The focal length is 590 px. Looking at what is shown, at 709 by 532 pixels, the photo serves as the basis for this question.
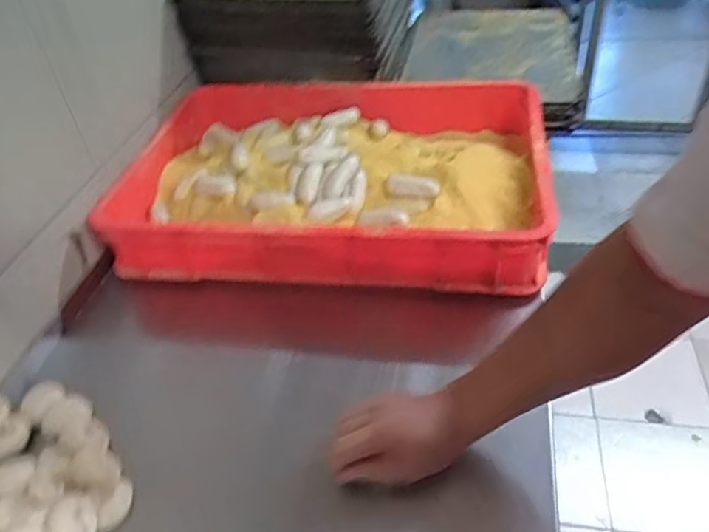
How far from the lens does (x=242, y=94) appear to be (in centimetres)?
107.8

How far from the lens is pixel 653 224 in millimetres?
416

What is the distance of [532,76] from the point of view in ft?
3.74

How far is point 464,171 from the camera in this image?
845 millimetres

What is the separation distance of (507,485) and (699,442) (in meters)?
1.26

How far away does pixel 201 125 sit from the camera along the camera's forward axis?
1.09 metres

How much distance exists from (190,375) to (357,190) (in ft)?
1.08

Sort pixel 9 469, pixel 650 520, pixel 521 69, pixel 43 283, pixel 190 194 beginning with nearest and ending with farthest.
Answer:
pixel 9 469
pixel 43 283
pixel 190 194
pixel 521 69
pixel 650 520

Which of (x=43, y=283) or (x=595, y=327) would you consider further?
(x=43, y=283)

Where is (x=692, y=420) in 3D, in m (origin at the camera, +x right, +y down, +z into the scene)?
(0.888, 0.407, 1.556)

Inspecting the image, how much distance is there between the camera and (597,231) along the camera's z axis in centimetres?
241.2

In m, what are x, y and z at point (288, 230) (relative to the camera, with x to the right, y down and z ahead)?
(-0.082, -0.043, 0.733)

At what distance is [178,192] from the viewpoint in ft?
3.04

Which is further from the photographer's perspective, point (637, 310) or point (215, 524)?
point (215, 524)

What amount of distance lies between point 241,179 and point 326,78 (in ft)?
0.82

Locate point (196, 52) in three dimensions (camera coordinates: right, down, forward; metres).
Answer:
(-0.276, -0.372, 1.031)

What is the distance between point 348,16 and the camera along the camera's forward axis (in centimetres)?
106.2

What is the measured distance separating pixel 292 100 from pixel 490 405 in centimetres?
69.7

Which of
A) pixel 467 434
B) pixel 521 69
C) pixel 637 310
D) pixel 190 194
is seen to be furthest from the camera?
pixel 521 69

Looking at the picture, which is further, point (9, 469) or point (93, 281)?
point (93, 281)

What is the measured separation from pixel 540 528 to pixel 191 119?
0.87m

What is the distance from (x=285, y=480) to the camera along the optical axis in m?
0.60

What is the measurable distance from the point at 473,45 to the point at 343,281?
2.516 ft
